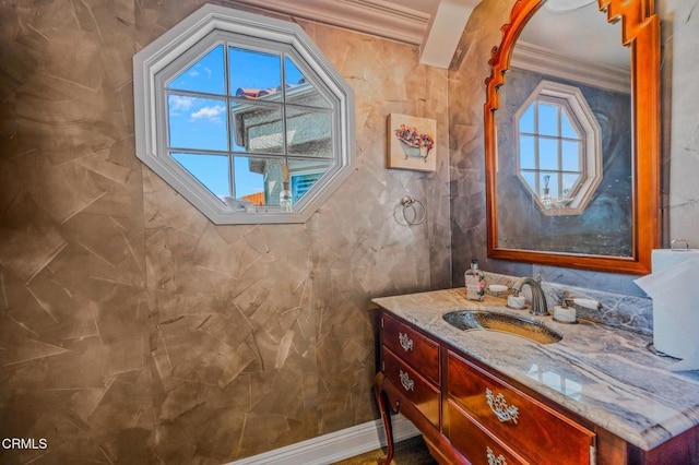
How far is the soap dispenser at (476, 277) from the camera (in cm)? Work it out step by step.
Opposite edges: (474, 259), (475, 300)
Actual size ~ 21.4 cm
Apparent size = sqrt((475 - 474)**2 + (300 - 259)**2) = 41 px
Focal length ~ 310 px
Depth = focal length * actual size / apparent size = 310 * 21.4 / 41 = 161.8 cm
